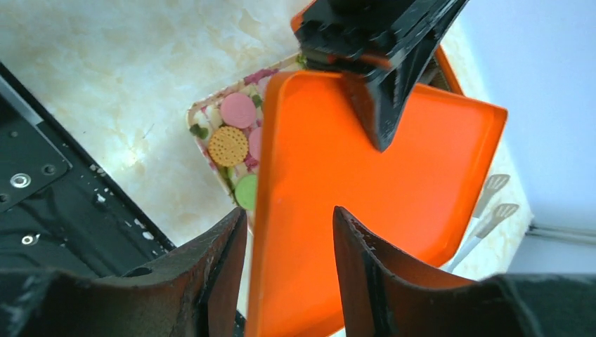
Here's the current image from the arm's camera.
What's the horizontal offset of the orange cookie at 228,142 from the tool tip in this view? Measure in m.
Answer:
Left: 0.078 m
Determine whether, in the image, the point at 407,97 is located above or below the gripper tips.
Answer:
Above
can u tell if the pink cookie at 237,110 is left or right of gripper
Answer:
Left
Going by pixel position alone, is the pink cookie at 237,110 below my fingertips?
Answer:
No
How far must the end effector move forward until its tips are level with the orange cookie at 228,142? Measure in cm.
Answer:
18.0 cm
